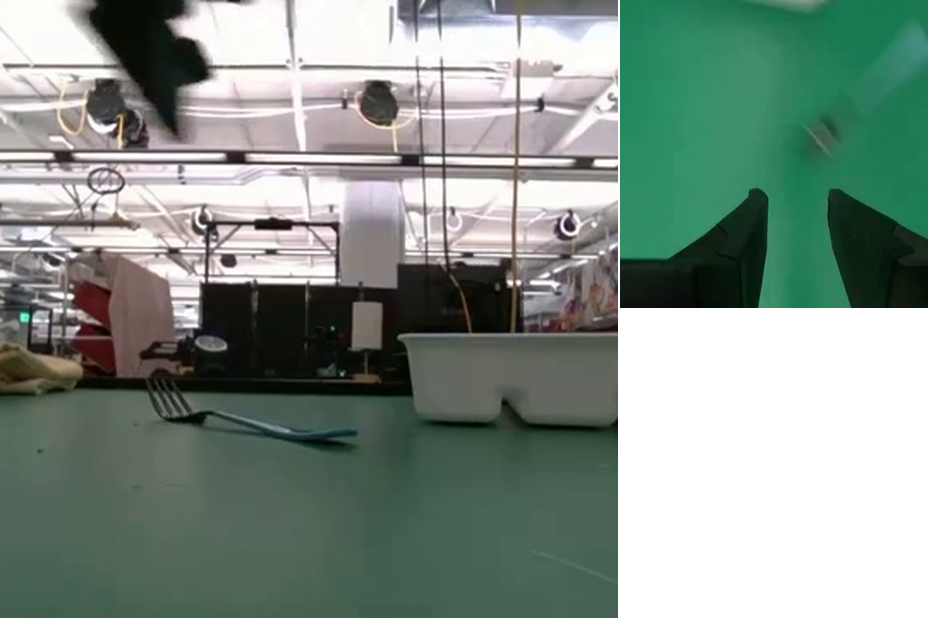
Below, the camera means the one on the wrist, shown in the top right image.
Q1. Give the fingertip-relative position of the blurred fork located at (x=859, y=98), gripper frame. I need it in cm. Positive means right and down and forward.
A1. [7.9, -1.4, 19.1]

